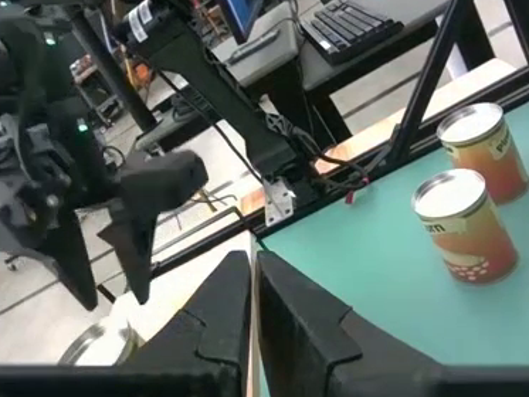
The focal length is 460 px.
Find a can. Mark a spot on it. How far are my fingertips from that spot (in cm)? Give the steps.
Where the fingertips would meet: at (252, 270), depth ~ 11.0 cm
Can: at (453, 204), depth ~ 42.5 cm
Ahead = object depth - fingertip depth = 42.5 - 11.0 = 31.5 cm
Right of the fingertips ~ 21.6 cm
Down from the fingertips ~ -0.5 cm
Straight-line distance = sqrt(ahead**2 + right**2 + down**2) = sqrt(31.5**2 + 21.6**2 + (-0.5)**2) = 38.2 cm
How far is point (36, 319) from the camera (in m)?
3.292
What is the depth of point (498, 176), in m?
0.499
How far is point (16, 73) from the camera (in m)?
0.280
